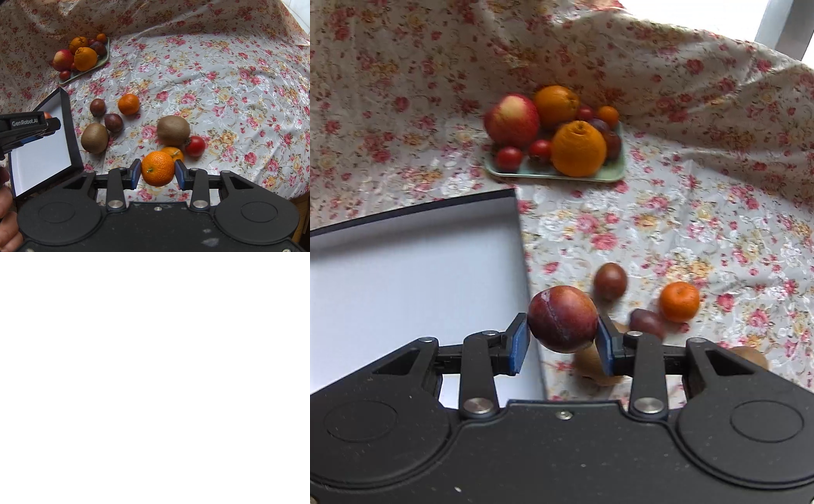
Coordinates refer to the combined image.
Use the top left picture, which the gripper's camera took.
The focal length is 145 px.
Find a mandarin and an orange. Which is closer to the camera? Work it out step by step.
Mandarin: at (129, 103), depth: about 25.5 cm
Orange: at (158, 168), depth: about 12.0 cm
Compare the depths: 12.0 < 25.5
Closer: orange
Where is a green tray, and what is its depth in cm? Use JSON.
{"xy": [103, 60], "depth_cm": 35.7}
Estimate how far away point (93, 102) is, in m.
0.277
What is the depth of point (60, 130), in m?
0.300
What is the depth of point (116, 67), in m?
0.336
